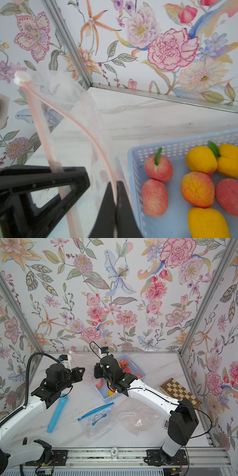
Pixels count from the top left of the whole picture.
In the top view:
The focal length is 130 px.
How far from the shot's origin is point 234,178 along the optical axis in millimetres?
316

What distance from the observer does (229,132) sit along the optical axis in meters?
0.31

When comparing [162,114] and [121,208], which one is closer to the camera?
[121,208]

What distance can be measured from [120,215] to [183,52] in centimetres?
46.1

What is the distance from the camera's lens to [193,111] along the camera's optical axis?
0.47 m

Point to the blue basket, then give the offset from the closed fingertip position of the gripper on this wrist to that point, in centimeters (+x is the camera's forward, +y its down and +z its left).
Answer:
(217, 135), offset (21.3, -1.4, -22.5)

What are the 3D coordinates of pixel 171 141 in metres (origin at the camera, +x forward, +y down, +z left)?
(0.324, 0.049, -0.124)

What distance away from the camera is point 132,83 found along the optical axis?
23.75 inches

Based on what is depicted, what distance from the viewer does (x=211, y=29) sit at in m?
0.34

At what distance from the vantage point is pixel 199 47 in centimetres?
38.2

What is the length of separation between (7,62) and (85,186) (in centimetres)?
55.6

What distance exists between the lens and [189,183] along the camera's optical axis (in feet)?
0.96

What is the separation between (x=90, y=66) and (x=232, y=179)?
2.135 feet

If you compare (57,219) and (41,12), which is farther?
(41,12)

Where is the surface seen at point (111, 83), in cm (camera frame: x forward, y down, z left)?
(67.0, -17.2, 4.0)

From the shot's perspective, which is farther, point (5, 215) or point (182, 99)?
point (182, 99)

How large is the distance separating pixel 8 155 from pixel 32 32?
47.0 centimetres

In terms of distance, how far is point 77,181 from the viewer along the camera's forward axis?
0.13 m
